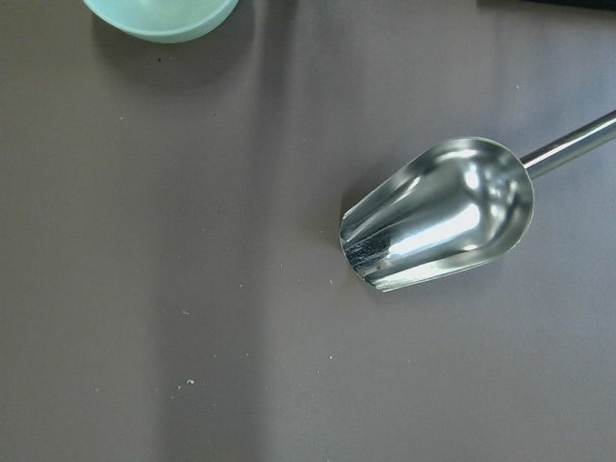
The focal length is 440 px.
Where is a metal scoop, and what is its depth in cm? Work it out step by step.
Position in the image: (454, 209)
Opposite edges: (467, 138), (500, 254)
Span in pixels = √((500 - 467)² + (254 - 138)²) = 121 px
Real span ≈ 9.3 cm
Distance = focal length × real span / span in pixels = 440 × 9.3 / 121 = 33.8 cm
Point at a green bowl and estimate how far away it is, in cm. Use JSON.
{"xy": [164, 21], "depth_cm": 36.1}
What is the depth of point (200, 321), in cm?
37.1
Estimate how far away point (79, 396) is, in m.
0.370
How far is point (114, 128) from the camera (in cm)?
37.2
